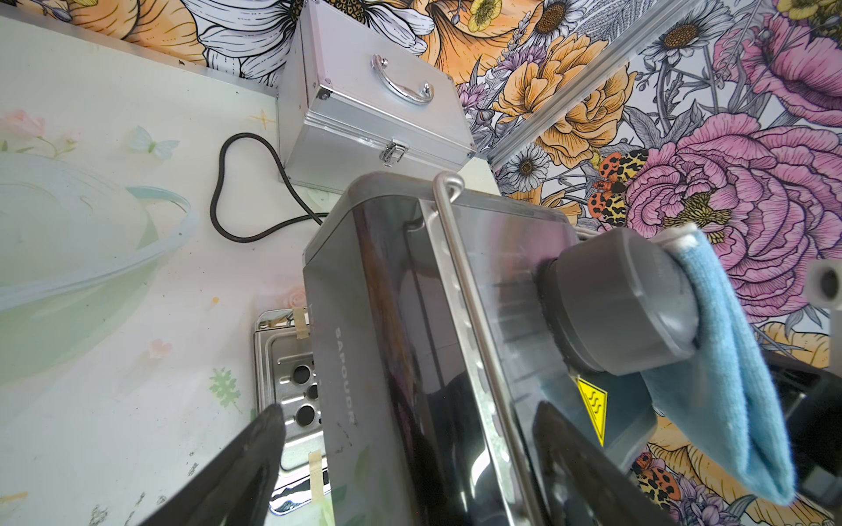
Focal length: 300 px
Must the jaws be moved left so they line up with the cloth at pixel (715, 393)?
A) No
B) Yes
A
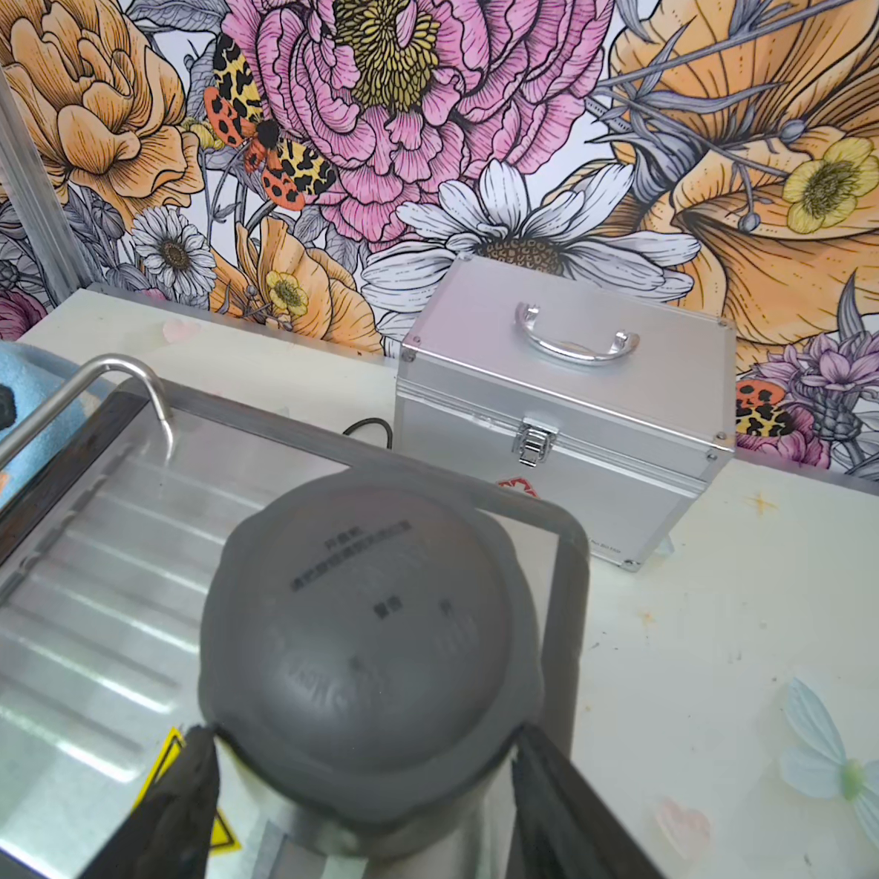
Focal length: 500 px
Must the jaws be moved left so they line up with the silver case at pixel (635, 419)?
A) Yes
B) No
B
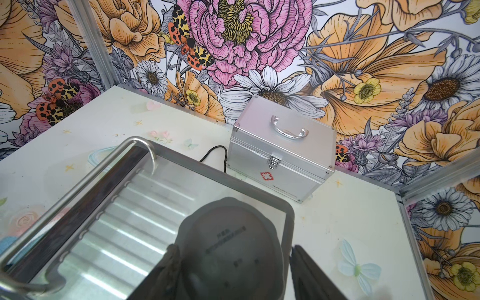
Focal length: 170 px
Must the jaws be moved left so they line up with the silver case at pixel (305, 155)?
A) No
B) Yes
A
